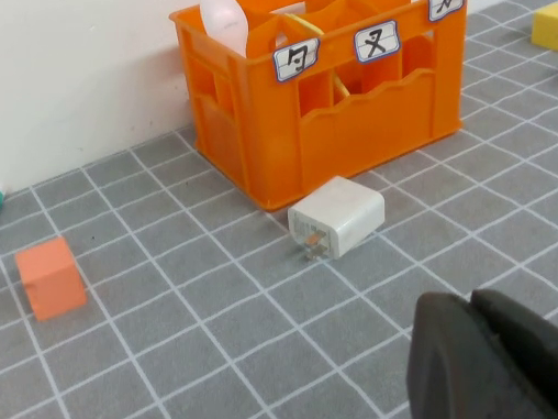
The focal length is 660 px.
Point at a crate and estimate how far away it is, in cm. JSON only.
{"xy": [344, 86], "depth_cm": 53.3}
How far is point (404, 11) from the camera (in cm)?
48.4
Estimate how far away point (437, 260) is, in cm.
44.9
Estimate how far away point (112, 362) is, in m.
0.420
